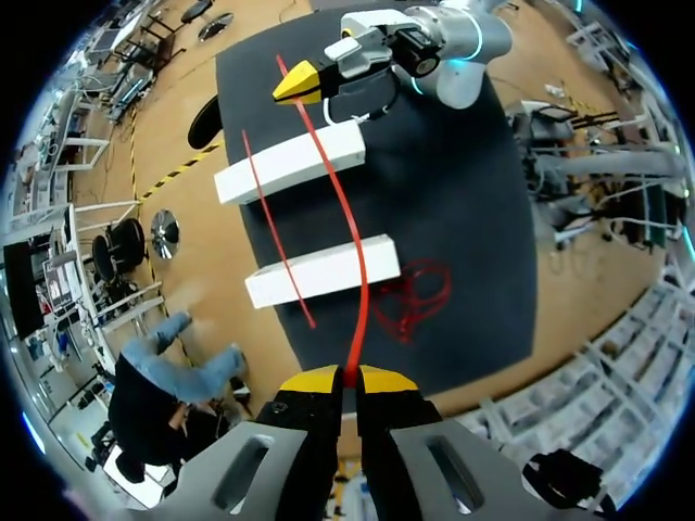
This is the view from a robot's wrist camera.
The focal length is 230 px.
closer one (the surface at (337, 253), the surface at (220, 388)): The surface at (337, 253).
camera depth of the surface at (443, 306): 51.3cm.
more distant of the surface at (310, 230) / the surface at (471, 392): The surface at (471, 392).
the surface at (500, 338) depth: 52.6cm.
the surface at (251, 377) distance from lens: 154.7cm.
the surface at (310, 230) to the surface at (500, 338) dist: 57.5cm.
